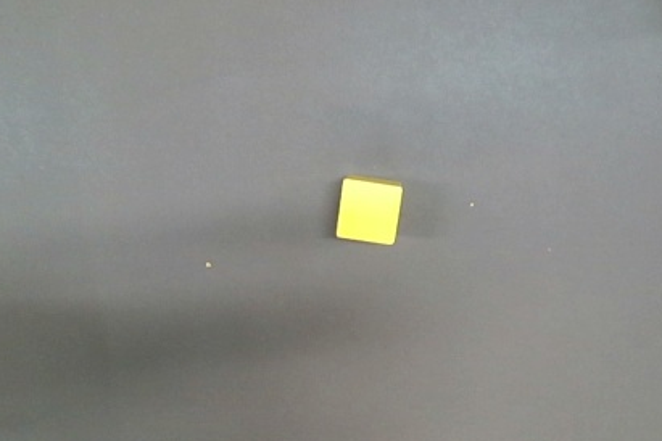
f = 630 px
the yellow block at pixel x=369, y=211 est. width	5 centimeters
